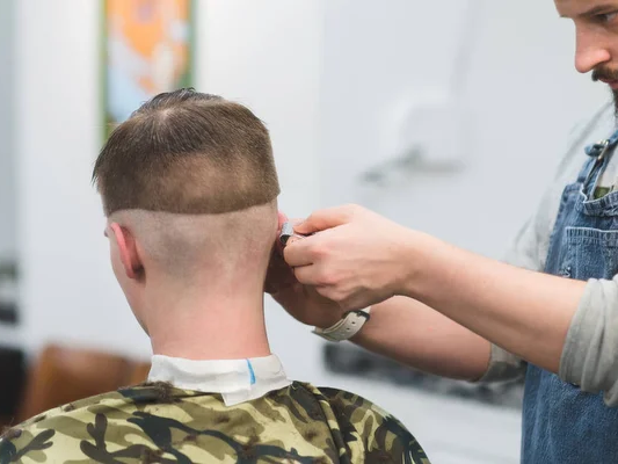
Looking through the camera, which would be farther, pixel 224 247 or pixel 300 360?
pixel 300 360

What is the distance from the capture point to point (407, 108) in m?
2.62

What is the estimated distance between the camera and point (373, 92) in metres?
2.71

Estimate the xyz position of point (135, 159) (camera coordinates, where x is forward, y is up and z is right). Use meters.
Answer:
(1.37, 0.12, -0.28)

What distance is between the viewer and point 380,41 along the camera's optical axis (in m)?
2.68

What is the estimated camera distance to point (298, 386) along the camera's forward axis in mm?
1420

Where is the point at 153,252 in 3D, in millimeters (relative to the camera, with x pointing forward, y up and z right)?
(1368, -33, -250)

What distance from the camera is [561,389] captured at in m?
1.50

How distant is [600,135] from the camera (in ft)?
5.40

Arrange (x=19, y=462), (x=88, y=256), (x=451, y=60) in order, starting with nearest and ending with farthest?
(x=19, y=462) → (x=451, y=60) → (x=88, y=256)

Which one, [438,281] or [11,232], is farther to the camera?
[11,232]

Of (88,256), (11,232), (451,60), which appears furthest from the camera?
(11,232)

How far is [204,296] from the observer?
1365 millimetres

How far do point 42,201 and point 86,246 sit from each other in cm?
38

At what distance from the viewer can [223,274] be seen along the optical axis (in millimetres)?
1376

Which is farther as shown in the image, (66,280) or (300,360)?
(66,280)

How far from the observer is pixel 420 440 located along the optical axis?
2.65 meters

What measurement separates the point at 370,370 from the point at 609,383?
160 cm

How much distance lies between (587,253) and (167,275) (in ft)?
2.37

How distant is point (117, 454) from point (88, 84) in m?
2.94

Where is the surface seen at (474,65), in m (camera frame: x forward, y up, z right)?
(2.48, 0.49, 0.48)

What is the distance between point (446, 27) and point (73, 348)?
6.33ft

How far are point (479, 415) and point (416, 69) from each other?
3.47 ft
